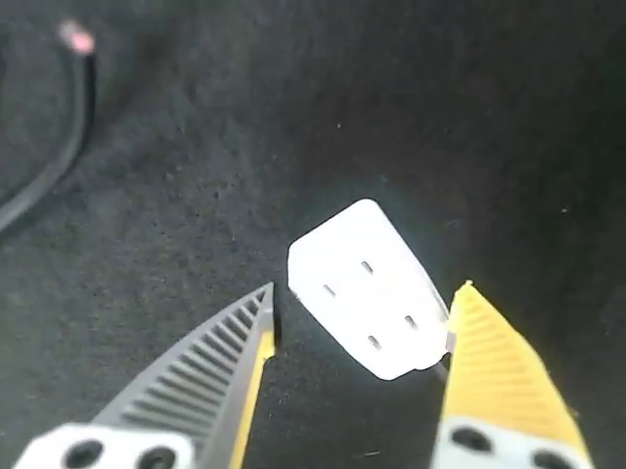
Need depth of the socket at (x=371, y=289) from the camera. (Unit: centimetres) 11.5 cm
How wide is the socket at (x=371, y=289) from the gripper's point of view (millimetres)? 30 mm
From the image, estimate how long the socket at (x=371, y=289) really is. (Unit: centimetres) 4.7 cm
